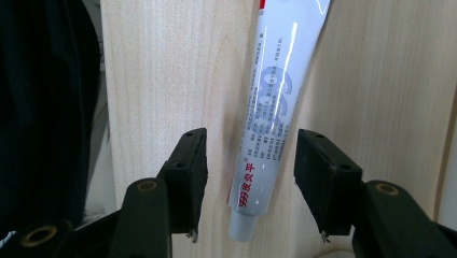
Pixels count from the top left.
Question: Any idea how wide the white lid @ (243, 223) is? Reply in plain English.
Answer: The true width of the white lid @ (243, 223) is 1.3 cm.

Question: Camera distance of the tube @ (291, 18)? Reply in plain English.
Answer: Along the camera's viewing axis, the tube @ (291, 18) is 10.4 cm out.

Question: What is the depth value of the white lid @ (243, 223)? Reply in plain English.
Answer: The white lid @ (243, 223) has a depth from the camera of 12.3 cm.

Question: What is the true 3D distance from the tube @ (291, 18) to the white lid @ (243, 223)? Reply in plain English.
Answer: Measured point to point, the tube @ (291, 18) and the white lid @ (243, 223) are 10.3 cm apart.

